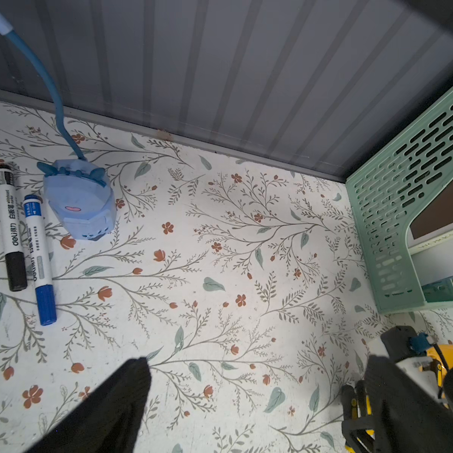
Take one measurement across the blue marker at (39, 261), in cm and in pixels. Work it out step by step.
Actual size ≈ 14.0 cm
Edge pixels: (30, 194), (49, 324)
Size in the image = sqrt((49 - 30)^2 + (324 - 194)^2) = 131 px
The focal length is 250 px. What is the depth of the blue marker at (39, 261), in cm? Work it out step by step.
Depth = focal length * actual size / size in the image = 250 * 14.0 / 131 = 26.7 cm
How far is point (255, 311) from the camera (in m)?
0.358
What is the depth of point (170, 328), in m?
0.309
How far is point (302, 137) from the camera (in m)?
0.462
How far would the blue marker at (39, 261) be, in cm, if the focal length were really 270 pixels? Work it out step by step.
Depth = focal length * actual size / size in the image = 270 * 14.0 / 131 = 28.9 cm
